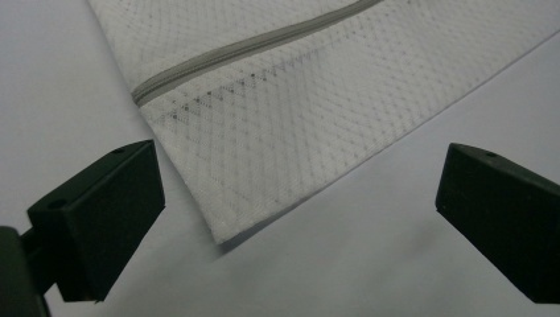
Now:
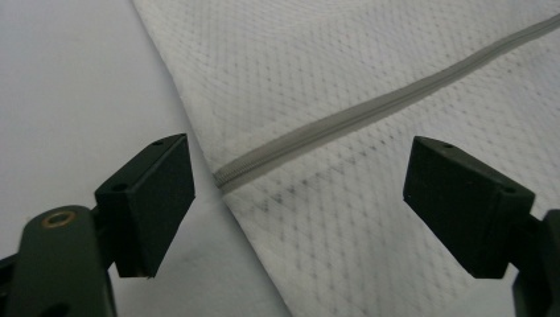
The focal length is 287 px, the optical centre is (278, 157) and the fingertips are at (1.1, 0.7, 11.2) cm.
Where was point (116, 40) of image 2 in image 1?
out of view
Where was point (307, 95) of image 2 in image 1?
[218, 28]
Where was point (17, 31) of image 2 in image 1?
out of view
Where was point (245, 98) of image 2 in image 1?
[164, 35]
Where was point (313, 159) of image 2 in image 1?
[217, 74]
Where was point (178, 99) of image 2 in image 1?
[104, 37]
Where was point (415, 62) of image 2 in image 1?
[323, 0]
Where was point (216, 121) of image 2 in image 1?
[134, 50]
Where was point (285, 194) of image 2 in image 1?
[192, 103]
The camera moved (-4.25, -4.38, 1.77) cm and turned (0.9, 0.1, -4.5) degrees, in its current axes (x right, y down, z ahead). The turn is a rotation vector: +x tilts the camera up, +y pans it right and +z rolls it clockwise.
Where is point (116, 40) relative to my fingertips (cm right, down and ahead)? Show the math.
Same point in image 1: out of view, so can't triangulate
Depth ≈ 17.0 cm
Right of the camera ≈ -9.7 cm
Down from the camera ≈ -7.1 cm
From the fingertips = (right, down, depth) − fingertips = (-9.7, -7.1, 17.0) − (1.1, 0.7, 11.2) = (-10.8, -7.8, 5.8) cm
Is that point where the fingertips would close? no
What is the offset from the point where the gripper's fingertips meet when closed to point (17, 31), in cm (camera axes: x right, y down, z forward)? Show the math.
Same point in image 1: out of view, so can't triangulate
Depth ≈ 16.7 cm
Right of the camera = (x − centre x) × depth ÷ focal length = (17 − 278) × 16.7 ÷ 287 = -15.2 cm
Down from the camera = (y − centre y) × depth ÷ focal length = (31 − 157) × 16.7 ÷ 287 = -7.3 cm
From the fingertips = (right, down, depth) − fingertips = (-15.2, -7.3, 16.7) − (1.1, 0.7, 11.2) = (-16.3, -8.0, 5.5) cm
Is that point where the fingertips would close? no
